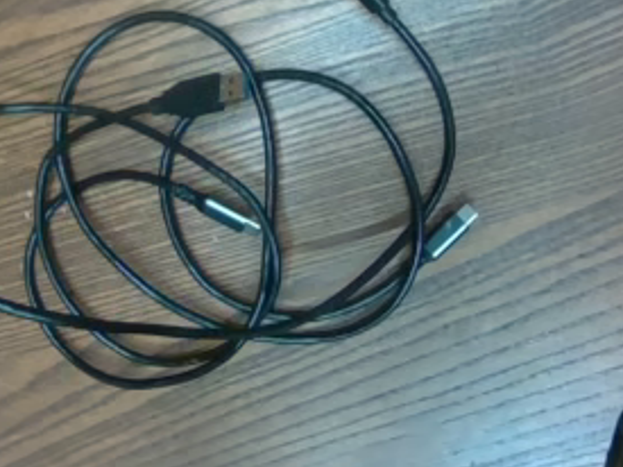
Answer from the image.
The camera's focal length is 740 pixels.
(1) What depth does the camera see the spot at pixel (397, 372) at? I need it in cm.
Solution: ~36.1 centimeters
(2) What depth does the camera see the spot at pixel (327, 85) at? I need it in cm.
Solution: ~33.0 centimeters
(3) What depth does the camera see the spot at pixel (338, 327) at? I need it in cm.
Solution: ~35.9 centimeters
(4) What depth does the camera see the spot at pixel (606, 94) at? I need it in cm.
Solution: ~32.4 centimeters
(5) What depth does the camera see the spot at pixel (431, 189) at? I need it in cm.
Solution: ~34.1 centimeters
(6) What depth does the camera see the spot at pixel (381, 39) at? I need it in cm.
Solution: ~32.9 centimeters
